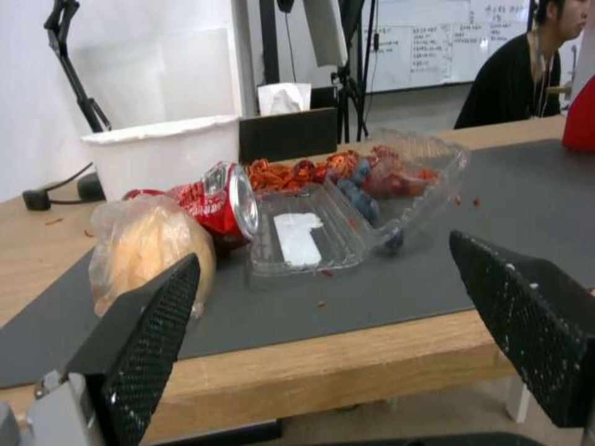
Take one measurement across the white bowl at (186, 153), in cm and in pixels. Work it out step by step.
Physical size ≈ 19.3 cm
Edge pixels: (96, 168), (238, 145)
Size in the image = √((238 − 96)² + (168 − 145)²) = 144 px
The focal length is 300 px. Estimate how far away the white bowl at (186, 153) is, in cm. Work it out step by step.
Depth = focal length × physical size ÷ size in the image = 300 × 19.3 ÷ 144 = 40.2 cm
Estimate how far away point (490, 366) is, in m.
0.177
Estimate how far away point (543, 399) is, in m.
0.077
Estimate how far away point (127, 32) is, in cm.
70.3
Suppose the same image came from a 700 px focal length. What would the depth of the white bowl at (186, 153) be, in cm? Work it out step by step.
Depth = focal length × physical size ÷ size in the image = 700 × 19.3 ÷ 144 = 93.8 cm
